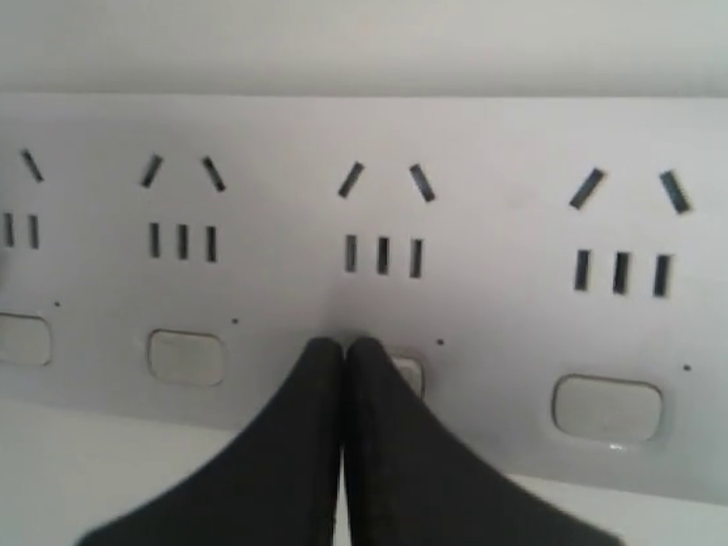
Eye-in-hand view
Prompt: Which way, up or down in its own camera frame, should the end effector shift to point directly at the power strip? Tell me briefly.
Response: Up from the camera's view.

Prompt: Side offset from my fingertips to the power strip? No need to be exact. Tell me briefly.
Response: 32 millimetres right, approximately.

